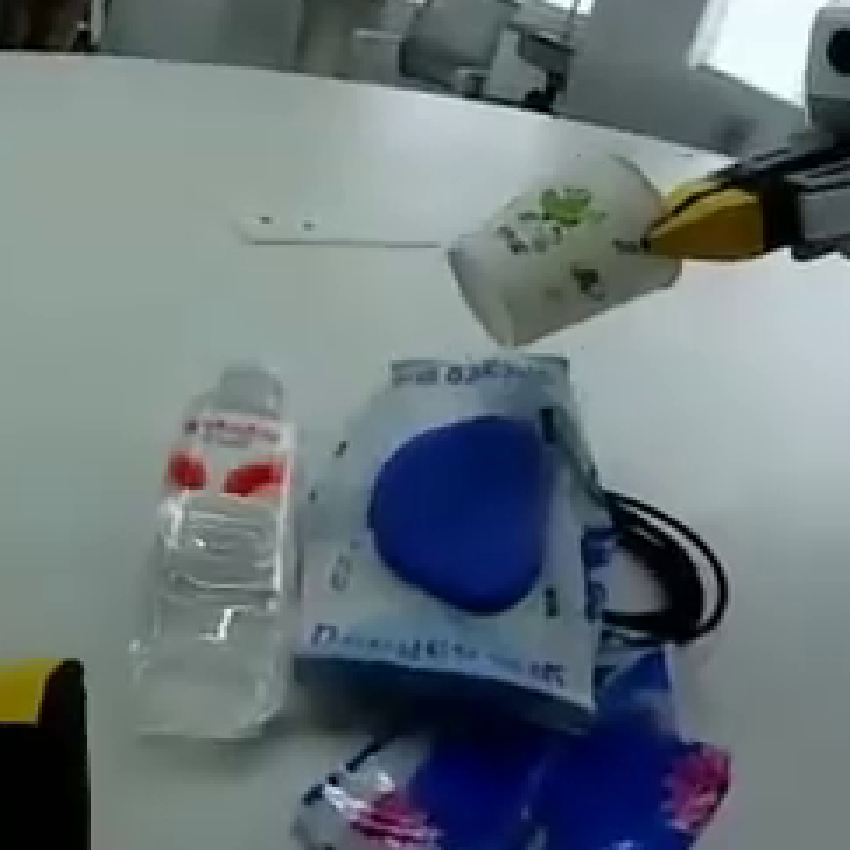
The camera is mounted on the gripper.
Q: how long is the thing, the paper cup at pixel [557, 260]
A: 9.0 cm.
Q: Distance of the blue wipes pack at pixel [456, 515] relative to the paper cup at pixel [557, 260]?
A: 11.3 cm.
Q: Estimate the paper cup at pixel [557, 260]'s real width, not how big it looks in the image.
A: 5.7 cm.
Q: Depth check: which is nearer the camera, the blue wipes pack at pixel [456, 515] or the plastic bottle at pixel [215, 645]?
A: The plastic bottle.
